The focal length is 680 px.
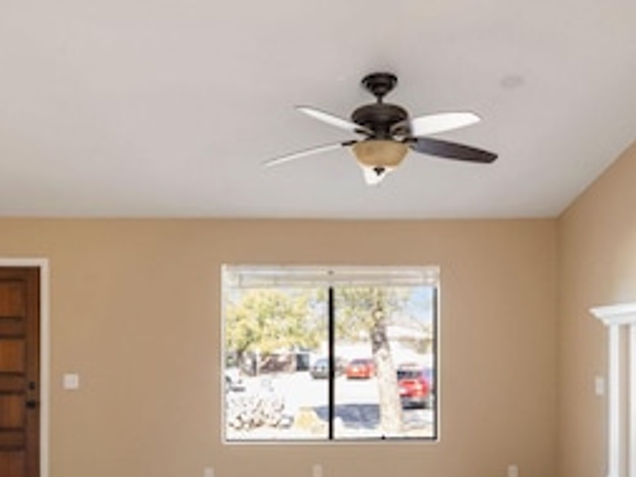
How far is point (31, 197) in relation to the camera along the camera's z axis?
5.21 m

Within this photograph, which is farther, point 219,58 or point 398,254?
point 398,254

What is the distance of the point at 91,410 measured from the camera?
5345 millimetres

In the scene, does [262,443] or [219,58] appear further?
[262,443]

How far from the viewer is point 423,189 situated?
5096mm

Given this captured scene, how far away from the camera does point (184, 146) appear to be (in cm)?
442

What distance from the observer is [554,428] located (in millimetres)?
5383

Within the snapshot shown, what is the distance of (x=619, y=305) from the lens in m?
4.20

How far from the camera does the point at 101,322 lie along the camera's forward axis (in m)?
5.46

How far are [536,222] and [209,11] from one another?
3.52m

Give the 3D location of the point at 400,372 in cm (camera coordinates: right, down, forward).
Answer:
(70, 115, 556)

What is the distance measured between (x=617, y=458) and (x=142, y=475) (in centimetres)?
357

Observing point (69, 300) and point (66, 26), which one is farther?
point (69, 300)

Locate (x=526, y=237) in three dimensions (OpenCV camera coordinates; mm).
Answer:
(1727, 27, 5674)

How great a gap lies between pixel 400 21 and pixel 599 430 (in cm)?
319

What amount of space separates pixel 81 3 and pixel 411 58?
1.51m

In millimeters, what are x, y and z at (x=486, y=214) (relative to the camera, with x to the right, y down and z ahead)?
(1368, -154, 5599)

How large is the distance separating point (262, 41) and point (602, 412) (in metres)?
3.38

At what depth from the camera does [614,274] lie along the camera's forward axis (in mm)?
4594

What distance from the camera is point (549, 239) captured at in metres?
5.66

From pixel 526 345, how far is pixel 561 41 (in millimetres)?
2842
